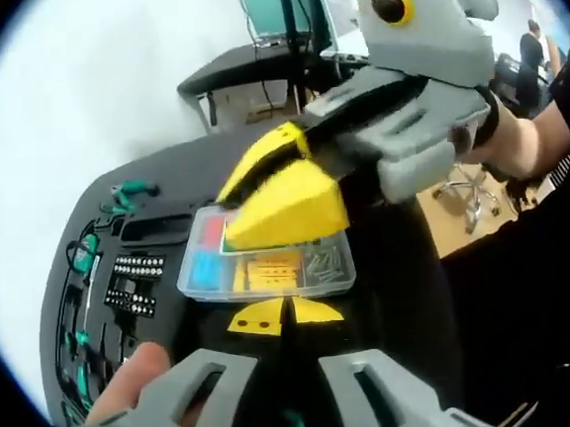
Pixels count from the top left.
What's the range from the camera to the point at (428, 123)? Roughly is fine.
0.06 meters

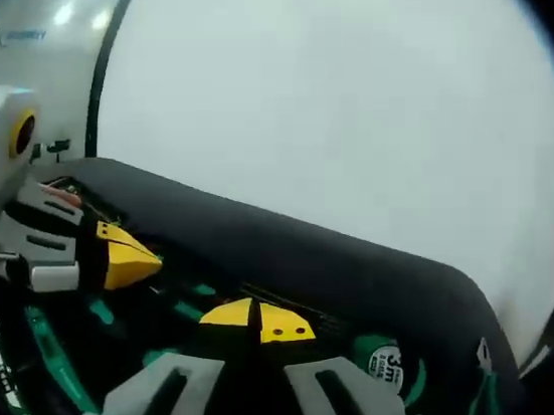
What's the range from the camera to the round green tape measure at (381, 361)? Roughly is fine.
0.09 meters

